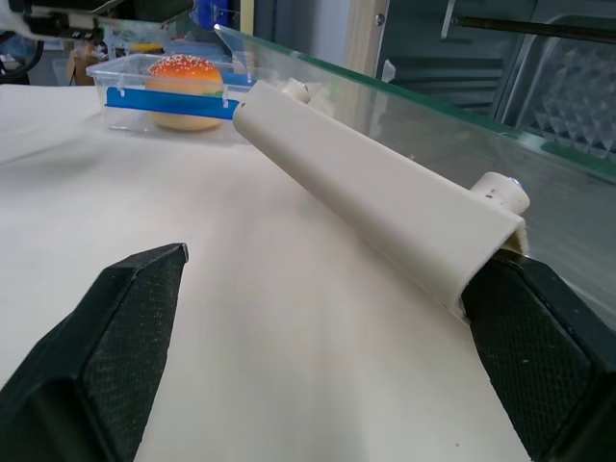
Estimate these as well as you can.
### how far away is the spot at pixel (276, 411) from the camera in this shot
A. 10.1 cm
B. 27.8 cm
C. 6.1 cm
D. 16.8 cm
D

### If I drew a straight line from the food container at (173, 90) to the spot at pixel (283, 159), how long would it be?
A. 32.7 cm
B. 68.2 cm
A

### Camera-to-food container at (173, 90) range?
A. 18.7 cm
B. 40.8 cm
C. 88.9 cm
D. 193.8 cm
B

